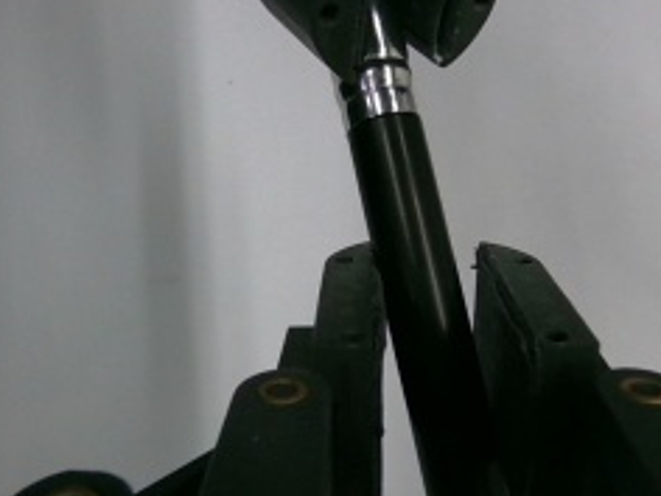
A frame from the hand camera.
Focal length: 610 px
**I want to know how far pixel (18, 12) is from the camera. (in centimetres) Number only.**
17.6

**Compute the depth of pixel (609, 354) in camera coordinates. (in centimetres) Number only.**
22.5

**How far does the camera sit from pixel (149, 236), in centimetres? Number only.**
17.5

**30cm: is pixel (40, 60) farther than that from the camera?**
No

